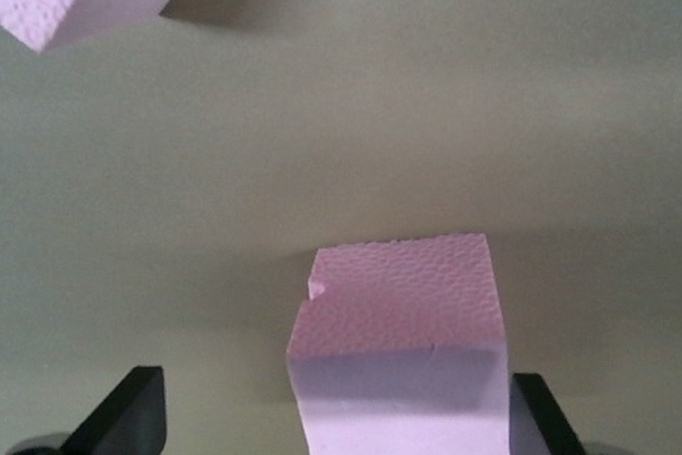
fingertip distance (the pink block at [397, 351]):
3 cm.
